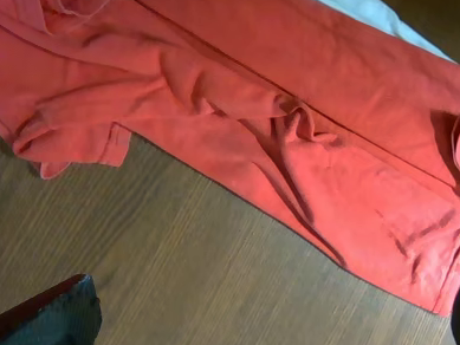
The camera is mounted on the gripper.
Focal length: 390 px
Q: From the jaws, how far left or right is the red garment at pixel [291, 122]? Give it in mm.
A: right: 11 mm
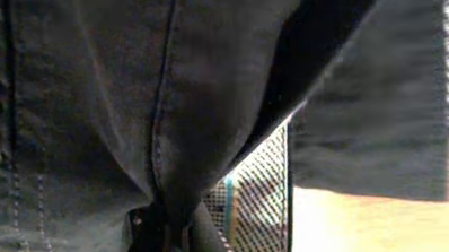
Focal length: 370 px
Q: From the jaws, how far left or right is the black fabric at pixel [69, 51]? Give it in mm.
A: left: 43 mm
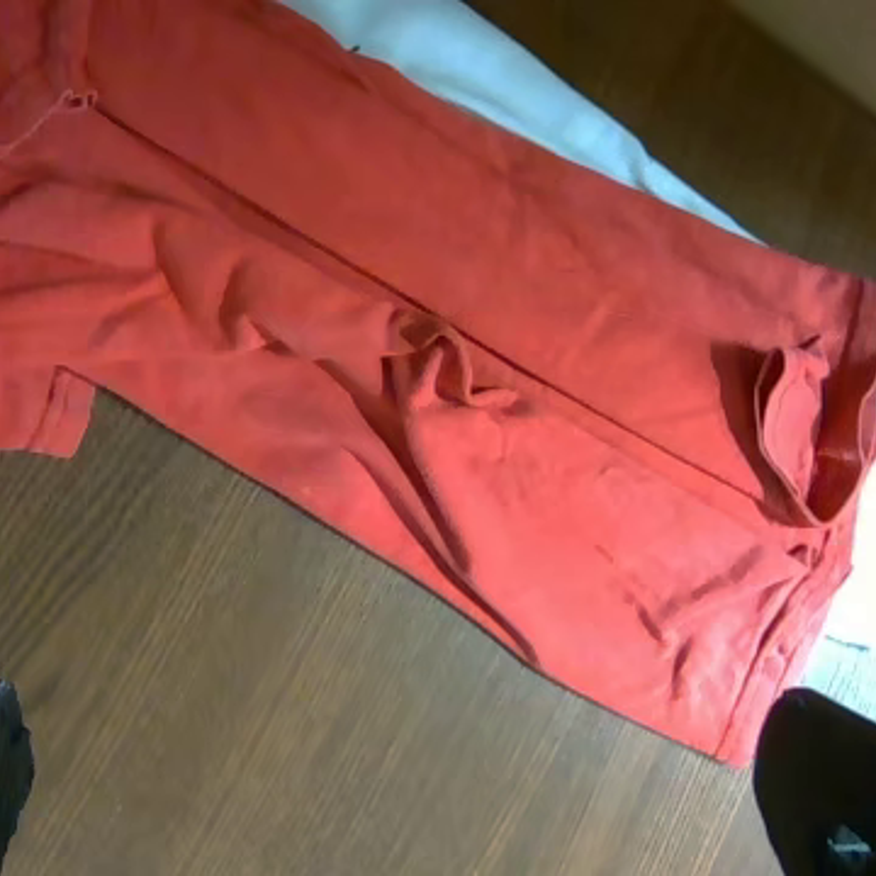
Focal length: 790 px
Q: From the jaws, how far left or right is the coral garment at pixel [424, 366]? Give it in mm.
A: right: 11 mm
